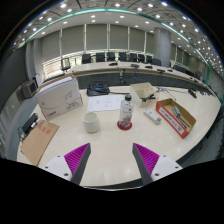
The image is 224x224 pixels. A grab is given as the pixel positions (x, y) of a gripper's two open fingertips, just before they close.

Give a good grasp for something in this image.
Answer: [[122, 98], [133, 101]]

